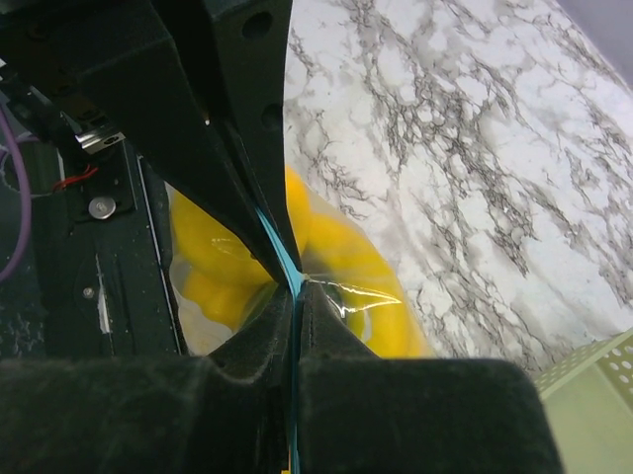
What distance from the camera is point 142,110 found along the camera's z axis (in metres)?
0.090

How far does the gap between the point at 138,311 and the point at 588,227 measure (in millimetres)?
563

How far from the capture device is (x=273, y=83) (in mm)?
109

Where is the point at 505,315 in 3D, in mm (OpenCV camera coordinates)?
(217, 88, 449)

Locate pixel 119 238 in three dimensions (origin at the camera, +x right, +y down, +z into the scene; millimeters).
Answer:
(-230, -2, 442)

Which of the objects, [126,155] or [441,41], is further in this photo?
[441,41]

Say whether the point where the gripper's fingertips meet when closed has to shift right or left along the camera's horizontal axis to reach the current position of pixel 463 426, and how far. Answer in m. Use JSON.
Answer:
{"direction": "right", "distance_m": 0.017}

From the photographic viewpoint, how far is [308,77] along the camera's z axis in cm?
55.9

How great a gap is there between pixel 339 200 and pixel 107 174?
28.5cm

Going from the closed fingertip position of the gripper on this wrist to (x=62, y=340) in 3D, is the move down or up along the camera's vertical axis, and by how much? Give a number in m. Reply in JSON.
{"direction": "down", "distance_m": 0.084}

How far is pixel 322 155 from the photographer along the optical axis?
510mm

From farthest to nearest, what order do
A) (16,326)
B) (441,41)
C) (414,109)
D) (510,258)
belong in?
(441,41) > (414,109) > (510,258) > (16,326)

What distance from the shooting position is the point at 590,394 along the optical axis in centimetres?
42.1

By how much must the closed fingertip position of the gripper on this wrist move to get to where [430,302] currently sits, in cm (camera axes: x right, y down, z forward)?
(13.4, 5.3, 29.7)

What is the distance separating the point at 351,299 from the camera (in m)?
0.190

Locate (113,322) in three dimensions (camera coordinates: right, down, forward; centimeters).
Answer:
(-21.8, 8.8, 40.7)

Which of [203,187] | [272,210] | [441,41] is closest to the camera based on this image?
[203,187]

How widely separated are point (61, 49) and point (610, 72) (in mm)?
790

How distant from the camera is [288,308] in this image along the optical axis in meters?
0.111

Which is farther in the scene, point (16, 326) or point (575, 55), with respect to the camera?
point (575, 55)

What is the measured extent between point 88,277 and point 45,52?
0.396 meters

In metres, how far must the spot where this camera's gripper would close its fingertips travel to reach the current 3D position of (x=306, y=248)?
0.052

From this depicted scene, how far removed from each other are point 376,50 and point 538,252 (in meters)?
0.374

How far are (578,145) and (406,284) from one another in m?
0.349

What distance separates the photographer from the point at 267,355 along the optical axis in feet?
0.256

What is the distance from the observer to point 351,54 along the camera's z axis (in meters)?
0.583

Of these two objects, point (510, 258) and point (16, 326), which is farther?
point (510, 258)
